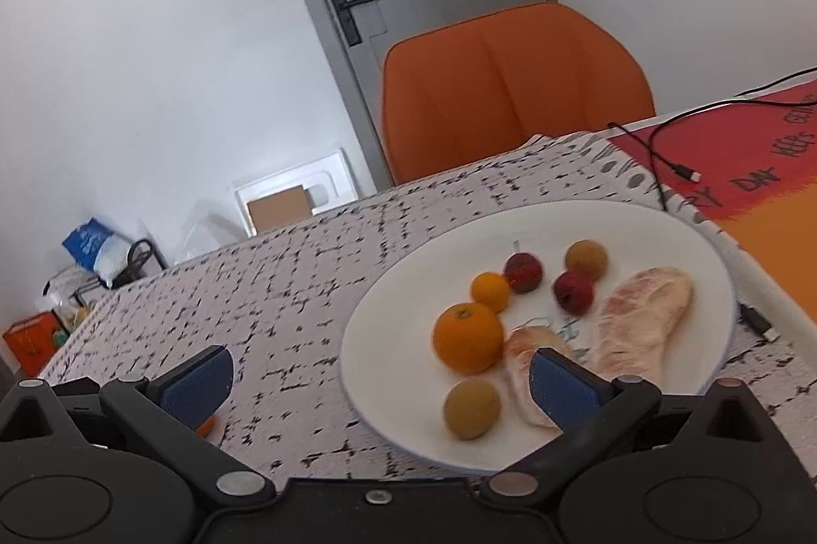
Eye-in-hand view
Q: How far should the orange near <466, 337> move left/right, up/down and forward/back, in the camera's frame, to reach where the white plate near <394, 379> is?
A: Left by 1.4 inches, down by 0.9 inches and forward by 0.3 inches.
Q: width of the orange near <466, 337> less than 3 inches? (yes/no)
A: Yes.
